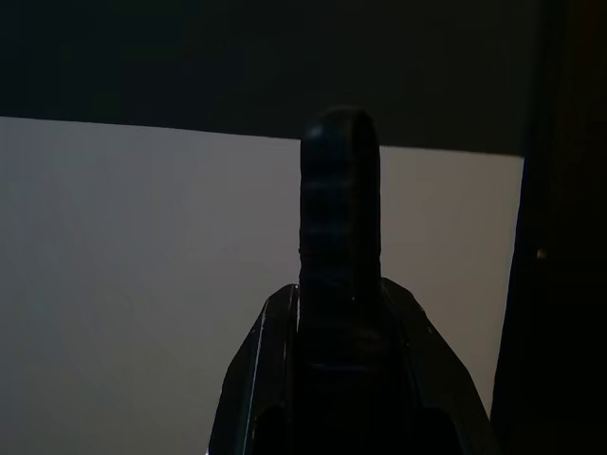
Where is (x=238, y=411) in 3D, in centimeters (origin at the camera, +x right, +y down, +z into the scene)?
(-1.0, 3.2, 6.3)

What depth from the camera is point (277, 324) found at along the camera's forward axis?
0.081 m

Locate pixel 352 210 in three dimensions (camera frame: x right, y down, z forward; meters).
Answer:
(0.010, -0.002, 0.075)

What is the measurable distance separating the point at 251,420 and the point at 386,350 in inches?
1.17

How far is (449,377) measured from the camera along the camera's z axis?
6.8 centimetres

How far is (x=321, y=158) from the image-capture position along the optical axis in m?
0.076

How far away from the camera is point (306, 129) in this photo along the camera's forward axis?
3.01 inches

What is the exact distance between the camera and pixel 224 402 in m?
0.065

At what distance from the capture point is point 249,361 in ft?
0.236

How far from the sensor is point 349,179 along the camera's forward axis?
0.075 meters

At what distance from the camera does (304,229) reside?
7.7 cm

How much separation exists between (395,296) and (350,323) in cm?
1.6

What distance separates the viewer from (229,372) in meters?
0.070

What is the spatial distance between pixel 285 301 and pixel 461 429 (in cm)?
4.3

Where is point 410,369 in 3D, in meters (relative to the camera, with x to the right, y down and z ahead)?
(0.020, 0.027, 0.070)

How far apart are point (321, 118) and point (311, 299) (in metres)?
0.035
